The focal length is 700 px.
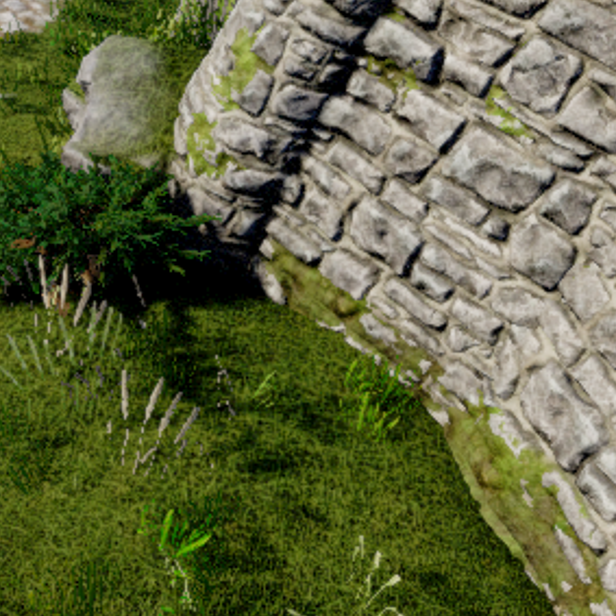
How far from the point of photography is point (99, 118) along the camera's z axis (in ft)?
22.3

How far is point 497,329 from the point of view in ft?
19.6

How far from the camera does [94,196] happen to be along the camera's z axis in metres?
6.22

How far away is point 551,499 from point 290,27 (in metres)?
4.24

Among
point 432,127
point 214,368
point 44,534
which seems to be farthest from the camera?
point 214,368

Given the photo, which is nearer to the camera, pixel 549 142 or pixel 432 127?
pixel 549 142

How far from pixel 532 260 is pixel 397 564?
2.48m

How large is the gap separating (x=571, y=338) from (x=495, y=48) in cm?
222

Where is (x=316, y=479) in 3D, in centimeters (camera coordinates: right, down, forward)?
(3, 130, 570)

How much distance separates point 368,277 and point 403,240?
539 millimetres

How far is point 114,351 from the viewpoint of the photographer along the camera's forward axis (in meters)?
5.51

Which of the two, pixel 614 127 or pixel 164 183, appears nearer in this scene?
pixel 614 127

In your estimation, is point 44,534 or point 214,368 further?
point 214,368

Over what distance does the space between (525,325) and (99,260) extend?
351 cm

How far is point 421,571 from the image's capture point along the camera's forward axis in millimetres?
5498

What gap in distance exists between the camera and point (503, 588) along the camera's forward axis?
18.4 feet

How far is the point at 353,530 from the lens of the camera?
5.54m

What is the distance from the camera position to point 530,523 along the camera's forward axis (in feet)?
18.9

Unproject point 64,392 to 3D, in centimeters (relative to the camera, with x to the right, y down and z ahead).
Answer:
(-196, 65, 549)

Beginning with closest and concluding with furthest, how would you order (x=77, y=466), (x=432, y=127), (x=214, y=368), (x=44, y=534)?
(x=44, y=534)
(x=77, y=466)
(x=432, y=127)
(x=214, y=368)

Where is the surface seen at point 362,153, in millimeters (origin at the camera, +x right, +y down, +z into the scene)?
(457, -1390, 6103)

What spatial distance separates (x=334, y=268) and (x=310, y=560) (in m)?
2.53

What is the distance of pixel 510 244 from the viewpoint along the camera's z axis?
5.67 meters
